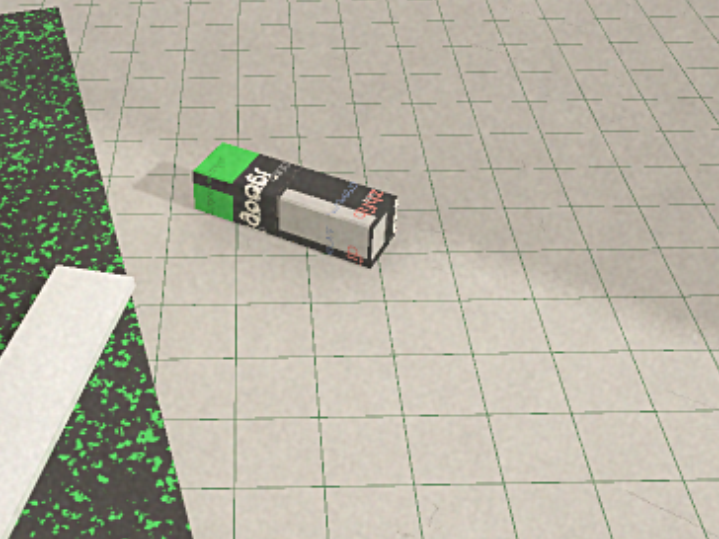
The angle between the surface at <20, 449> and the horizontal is 0 degrees.
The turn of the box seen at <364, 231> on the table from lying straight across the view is 25 degrees.
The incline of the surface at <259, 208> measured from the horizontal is 90 degrees.
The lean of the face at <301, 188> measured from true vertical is 90 degrees.
